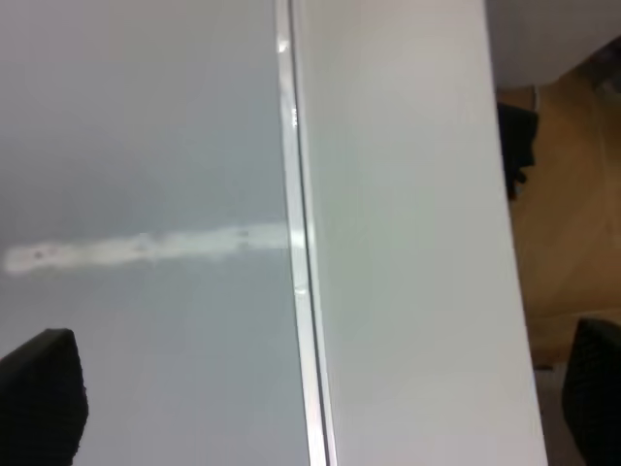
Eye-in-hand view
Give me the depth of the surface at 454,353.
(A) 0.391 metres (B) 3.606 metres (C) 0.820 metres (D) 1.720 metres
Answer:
A
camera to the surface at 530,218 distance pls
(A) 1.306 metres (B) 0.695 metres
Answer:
A
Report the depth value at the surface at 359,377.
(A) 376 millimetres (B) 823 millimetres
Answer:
A
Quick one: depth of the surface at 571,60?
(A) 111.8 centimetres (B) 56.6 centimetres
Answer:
A
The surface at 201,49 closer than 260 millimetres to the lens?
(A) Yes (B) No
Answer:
B
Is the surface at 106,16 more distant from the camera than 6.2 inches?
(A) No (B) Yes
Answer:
B
